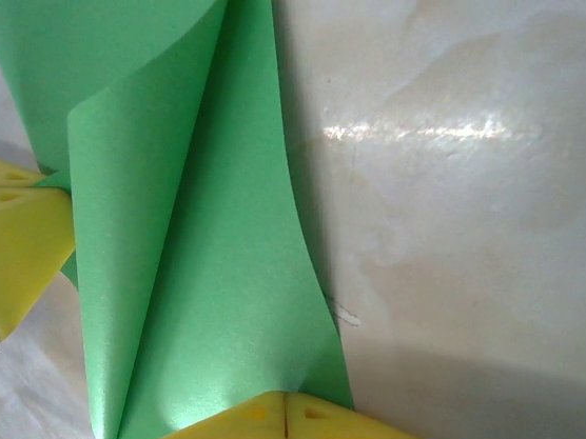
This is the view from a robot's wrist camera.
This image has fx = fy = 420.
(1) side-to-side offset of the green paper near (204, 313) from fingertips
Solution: 1.8 cm to the left.
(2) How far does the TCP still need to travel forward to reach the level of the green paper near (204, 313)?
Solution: Looks like 1.3 cm.
